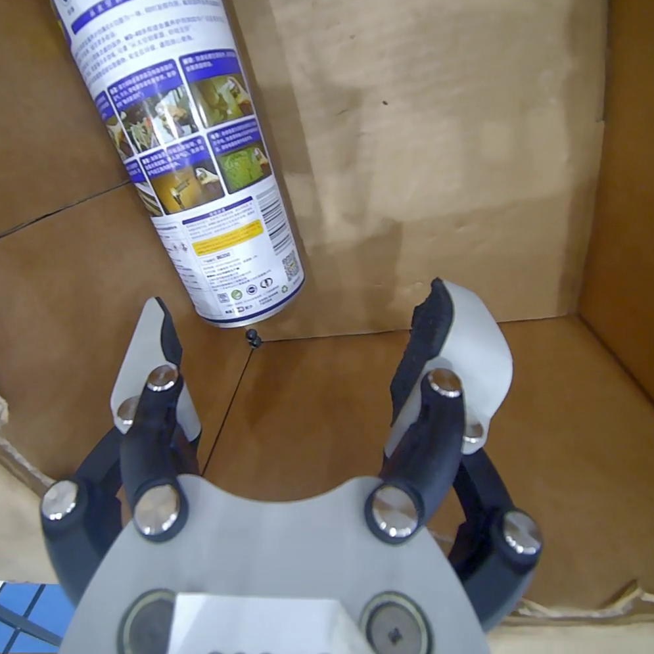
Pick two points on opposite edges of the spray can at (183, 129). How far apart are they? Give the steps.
Real span ~ 5.8 cm
Endpoints: (117, 152), (254, 106)
Span in the image = sqrt((254 - 117)**2 + (152 - 106)**2) = 145 px
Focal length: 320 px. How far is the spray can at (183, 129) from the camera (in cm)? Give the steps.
Distance = focal length * real span / span in the image = 320 * 5.8 / 145 = 12.8 cm
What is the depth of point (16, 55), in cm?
10.3
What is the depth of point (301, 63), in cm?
14.6
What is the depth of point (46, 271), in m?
0.11
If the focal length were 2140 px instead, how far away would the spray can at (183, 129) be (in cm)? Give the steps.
Distance = focal length * real span / span in the image = 2140 * 5.8 / 145 = 85.6 cm
